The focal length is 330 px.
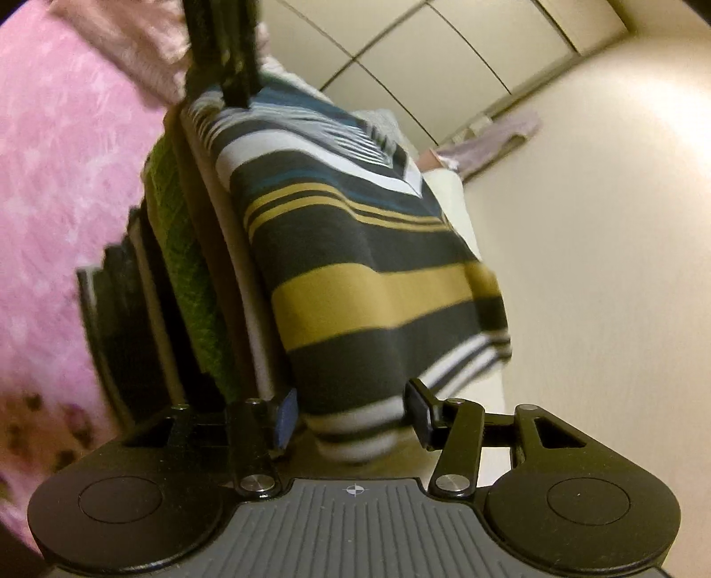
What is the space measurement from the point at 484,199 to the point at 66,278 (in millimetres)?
1139

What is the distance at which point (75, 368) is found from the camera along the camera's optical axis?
0.963ft

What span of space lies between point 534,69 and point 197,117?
2.001 m

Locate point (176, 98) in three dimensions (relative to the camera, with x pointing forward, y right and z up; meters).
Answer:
(0.594, -0.406, 0.503)

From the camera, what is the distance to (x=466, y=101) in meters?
1.531

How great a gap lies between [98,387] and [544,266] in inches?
31.79

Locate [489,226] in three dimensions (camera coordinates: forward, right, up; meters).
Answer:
(0.903, 0.409, 0.250)

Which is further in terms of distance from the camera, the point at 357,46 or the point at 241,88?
the point at 357,46

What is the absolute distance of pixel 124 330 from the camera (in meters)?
0.280

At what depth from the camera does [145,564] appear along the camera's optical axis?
0.032 metres

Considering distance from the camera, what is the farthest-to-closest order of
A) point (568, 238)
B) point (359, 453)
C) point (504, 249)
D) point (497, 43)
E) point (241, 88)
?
point (497, 43) > point (504, 249) > point (568, 238) > point (241, 88) > point (359, 453)

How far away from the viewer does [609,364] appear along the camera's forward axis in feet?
1.265

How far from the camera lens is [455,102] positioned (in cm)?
154.9

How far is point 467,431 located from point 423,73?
197.2 centimetres

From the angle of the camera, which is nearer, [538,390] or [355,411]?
[355,411]

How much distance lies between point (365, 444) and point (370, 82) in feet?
6.408

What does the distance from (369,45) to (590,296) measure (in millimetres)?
1730

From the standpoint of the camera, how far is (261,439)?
0.075 metres

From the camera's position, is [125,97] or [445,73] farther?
[445,73]

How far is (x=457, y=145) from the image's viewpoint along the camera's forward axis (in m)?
1.365

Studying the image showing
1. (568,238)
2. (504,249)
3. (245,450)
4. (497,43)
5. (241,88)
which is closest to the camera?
(245,450)

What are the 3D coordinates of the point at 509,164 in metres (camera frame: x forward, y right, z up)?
(1.060, 0.593, 0.550)

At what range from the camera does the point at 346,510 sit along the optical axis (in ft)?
0.170
